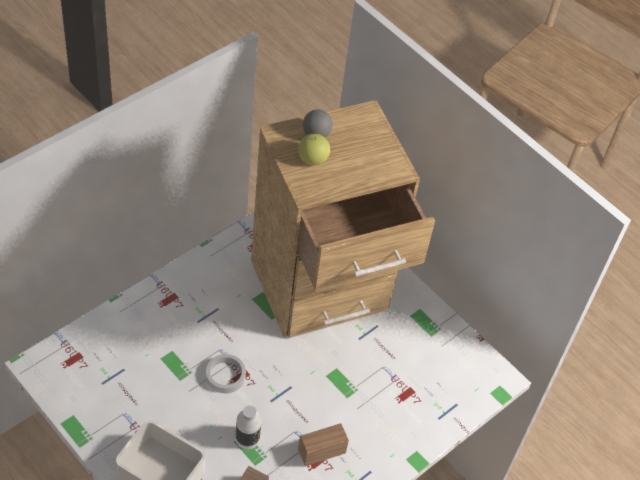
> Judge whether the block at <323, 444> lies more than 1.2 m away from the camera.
yes
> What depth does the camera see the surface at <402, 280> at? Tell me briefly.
Maybe 3.03 m.
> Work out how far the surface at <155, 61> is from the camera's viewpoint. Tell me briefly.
The depth is 4.54 m.
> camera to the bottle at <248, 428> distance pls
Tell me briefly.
I'd say 2.63 m.
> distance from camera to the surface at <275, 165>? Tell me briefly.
Estimated at 2.58 m.
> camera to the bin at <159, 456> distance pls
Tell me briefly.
2.67 m from the camera.
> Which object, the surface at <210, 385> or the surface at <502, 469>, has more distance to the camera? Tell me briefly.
The more distant is the surface at <502, 469>.
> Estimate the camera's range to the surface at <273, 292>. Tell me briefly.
About 2.88 m from the camera.
